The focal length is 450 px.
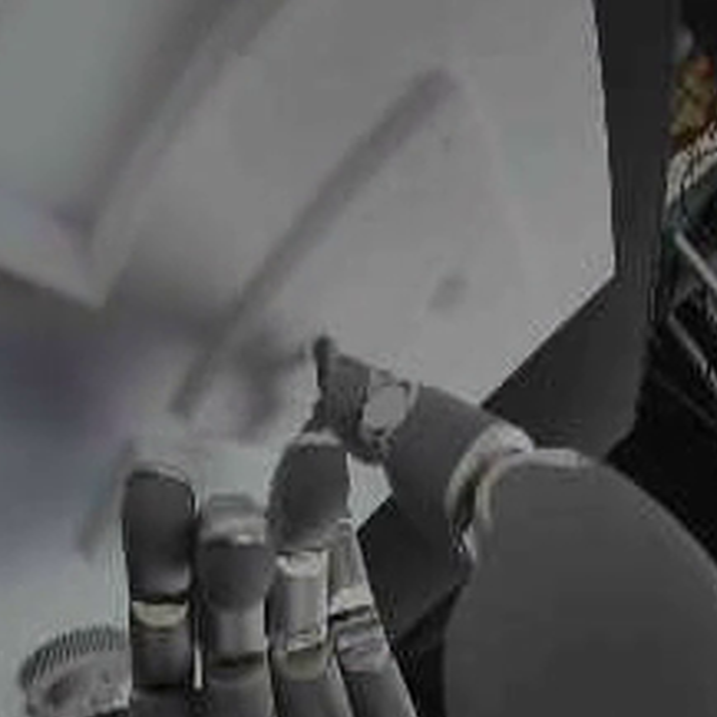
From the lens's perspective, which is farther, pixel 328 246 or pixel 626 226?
pixel 626 226

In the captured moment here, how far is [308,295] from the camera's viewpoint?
133 mm

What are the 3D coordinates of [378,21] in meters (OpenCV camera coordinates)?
(0.002, -0.064, 0.097)

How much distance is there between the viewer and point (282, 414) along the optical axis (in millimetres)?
162

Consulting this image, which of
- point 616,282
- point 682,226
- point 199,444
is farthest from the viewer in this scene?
point 682,226

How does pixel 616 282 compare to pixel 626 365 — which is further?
pixel 626 365

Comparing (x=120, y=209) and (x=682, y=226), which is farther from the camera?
(x=682, y=226)

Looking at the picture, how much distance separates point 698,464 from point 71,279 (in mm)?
3014

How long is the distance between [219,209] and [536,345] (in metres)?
0.185

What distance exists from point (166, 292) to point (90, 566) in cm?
10.5

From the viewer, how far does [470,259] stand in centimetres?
16.1

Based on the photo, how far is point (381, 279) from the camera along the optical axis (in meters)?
0.144

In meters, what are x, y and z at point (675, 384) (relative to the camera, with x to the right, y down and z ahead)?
(1.854, 0.025, 2.206)

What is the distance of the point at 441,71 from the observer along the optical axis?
0.365 feet

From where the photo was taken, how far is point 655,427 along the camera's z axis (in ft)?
7.746

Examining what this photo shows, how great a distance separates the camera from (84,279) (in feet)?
0.324

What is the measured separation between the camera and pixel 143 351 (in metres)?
0.120

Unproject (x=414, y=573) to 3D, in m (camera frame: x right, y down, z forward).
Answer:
(0.058, 0.182, 0.443)

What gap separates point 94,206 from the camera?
3.59 inches

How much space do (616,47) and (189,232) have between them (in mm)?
143

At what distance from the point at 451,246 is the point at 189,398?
0.094 m

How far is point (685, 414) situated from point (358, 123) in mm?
2981

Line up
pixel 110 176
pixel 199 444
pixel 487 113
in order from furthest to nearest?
pixel 199 444
pixel 487 113
pixel 110 176
